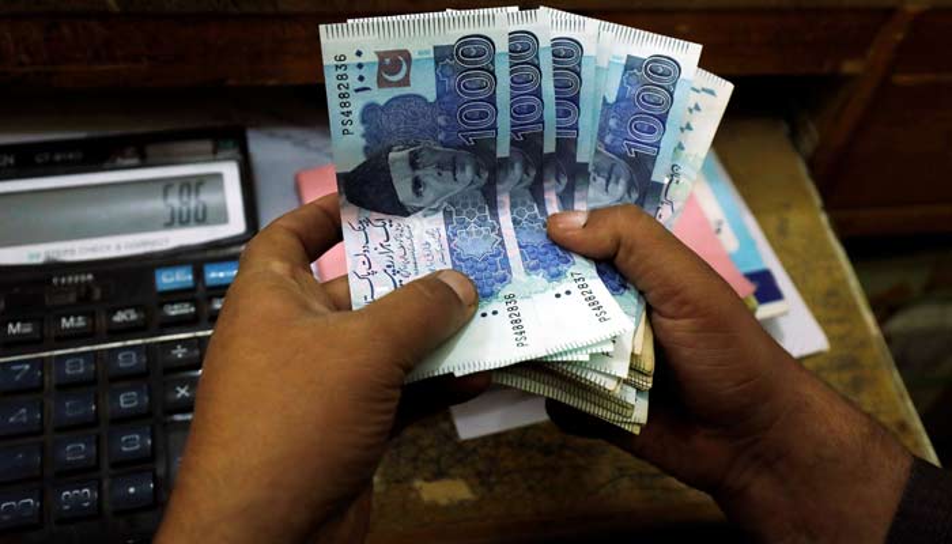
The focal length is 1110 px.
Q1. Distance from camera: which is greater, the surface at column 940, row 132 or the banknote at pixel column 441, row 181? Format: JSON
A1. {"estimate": "surface at column 940, row 132"}

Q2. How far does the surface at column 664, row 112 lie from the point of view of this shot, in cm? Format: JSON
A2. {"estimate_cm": 49.0}

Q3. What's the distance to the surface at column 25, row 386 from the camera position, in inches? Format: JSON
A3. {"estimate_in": 19.2}

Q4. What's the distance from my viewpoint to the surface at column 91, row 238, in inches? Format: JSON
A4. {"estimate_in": 21.1}

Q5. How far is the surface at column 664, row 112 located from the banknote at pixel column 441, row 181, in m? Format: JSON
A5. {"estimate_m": 0.103}

